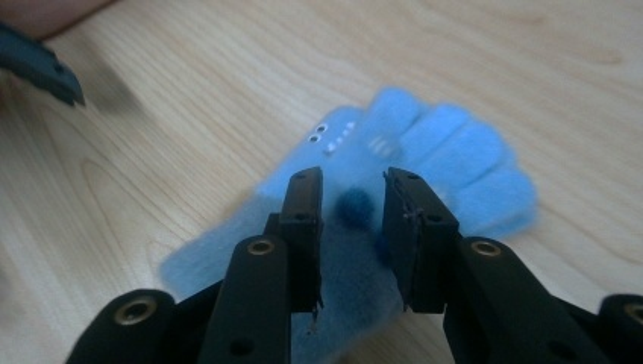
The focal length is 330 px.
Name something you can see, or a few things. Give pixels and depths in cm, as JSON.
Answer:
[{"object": "blue glove", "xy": [425, 160], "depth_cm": 11.8}]

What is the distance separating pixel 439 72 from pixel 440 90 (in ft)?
0.04

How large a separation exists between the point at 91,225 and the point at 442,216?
148mm

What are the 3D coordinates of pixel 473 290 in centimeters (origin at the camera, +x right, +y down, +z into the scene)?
(2.9, 2.0, 6.1)

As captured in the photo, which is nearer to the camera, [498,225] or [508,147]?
[498,225]

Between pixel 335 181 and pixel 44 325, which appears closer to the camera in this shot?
pixel 335 181

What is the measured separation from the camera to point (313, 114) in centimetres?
16.3

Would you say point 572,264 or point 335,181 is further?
point 572,264

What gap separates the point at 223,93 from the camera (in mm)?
172

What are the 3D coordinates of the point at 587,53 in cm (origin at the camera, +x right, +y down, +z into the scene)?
(13.8, -6.6, 16.8)

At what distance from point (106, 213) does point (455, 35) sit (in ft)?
0.65

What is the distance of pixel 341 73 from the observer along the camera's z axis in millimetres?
172

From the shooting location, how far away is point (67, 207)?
0.15 metres

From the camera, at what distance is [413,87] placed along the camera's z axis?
0.17 meters

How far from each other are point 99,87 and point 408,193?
0.590 ft

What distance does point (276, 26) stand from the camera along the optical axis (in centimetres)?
18.9

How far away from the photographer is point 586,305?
0.395ft

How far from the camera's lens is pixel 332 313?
9.3cm
